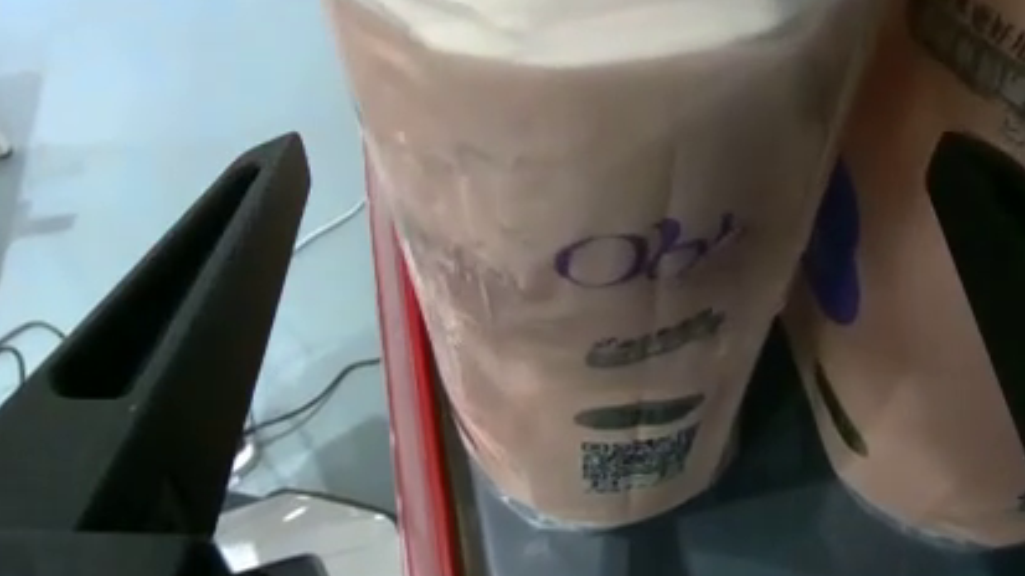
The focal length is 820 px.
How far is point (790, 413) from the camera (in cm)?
24.5
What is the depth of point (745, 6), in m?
0.085
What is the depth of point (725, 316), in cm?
13.8
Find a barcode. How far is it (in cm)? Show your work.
Pixel: (621, 465)
Endpoints: (581, 471), (689, 453)
Apparent size = sqrt((689 - 581)^2 + (471 - 453)^2) = 109 px
Physical size ≈ 2.6 cm
Depth = focal length * physical size / apparent size = 820 * 2.6 / 109 = 19.6 cm
